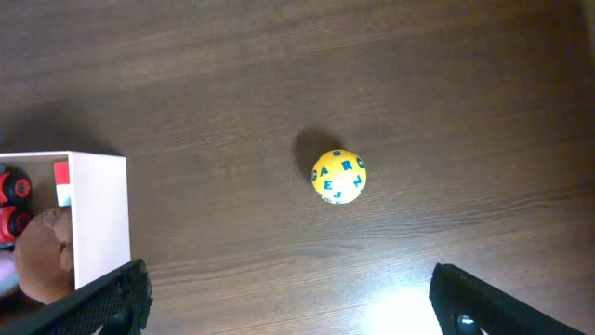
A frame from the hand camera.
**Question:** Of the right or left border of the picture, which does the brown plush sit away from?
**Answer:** right

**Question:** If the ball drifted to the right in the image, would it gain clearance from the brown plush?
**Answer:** yes

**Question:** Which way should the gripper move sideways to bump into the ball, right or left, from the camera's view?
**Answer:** right

